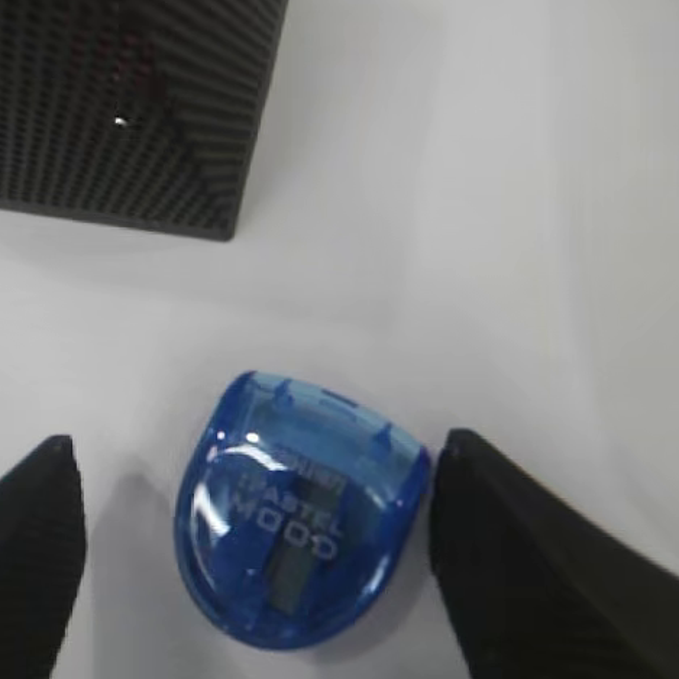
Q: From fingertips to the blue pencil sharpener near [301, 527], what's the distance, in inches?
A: ~0.6 inches
